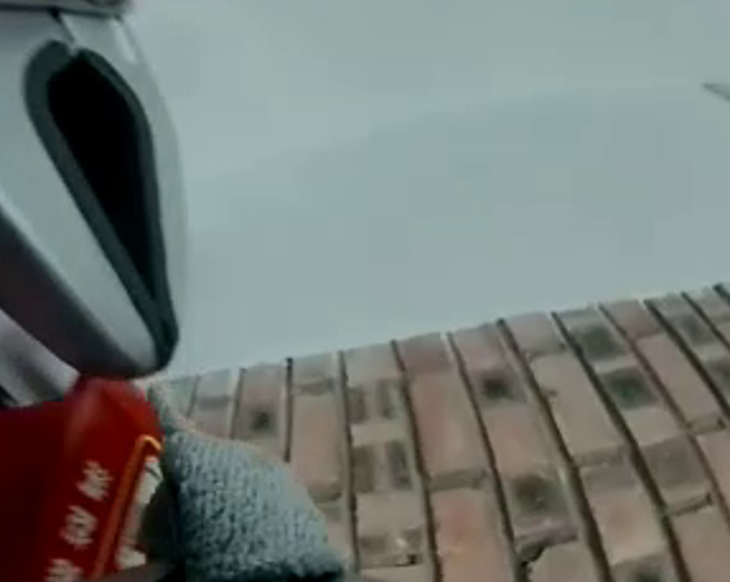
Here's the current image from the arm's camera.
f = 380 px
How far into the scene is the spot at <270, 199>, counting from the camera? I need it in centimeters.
Around 41.4 cm.
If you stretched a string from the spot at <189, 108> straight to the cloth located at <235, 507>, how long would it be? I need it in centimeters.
Around 47.6 cm.
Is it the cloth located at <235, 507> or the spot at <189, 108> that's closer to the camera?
The cloth located at <235, 507>.
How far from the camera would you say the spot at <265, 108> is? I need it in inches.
Around 17.2 in.
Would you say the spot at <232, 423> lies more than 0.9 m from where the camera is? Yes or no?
No.
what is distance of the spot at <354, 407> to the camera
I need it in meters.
Around 0.369 m.
